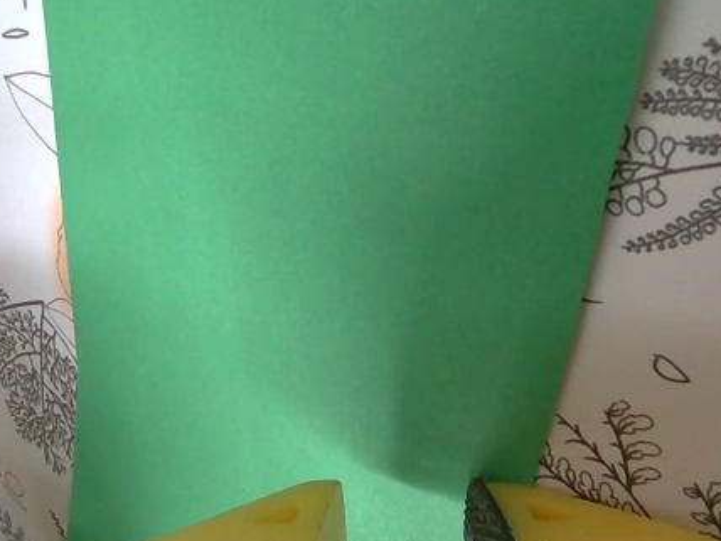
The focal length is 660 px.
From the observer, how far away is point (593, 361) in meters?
0.075

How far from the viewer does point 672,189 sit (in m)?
0.064

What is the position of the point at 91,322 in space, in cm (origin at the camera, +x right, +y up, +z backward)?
(-5.3, -1.0, -13.3)

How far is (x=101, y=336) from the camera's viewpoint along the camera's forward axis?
13.3 centimetres

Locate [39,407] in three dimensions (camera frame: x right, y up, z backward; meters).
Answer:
(-0.074, -0.032, -0.158)

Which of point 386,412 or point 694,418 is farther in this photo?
point 386,412

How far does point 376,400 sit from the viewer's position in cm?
9.5

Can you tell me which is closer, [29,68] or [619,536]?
[619,536]

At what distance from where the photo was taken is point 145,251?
0.378 feet

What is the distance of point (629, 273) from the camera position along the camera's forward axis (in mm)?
69

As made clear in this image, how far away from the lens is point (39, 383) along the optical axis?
0.506ft

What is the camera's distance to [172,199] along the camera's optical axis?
106 mm

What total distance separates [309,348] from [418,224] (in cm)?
2.9

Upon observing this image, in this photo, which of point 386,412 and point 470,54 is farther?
point 386,412

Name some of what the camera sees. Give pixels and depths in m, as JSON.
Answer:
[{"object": "sheet", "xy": [339, 189], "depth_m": 0.086}]

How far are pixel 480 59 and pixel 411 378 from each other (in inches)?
1.69

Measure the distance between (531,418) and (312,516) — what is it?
0.029 m

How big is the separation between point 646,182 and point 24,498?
0.179 metres
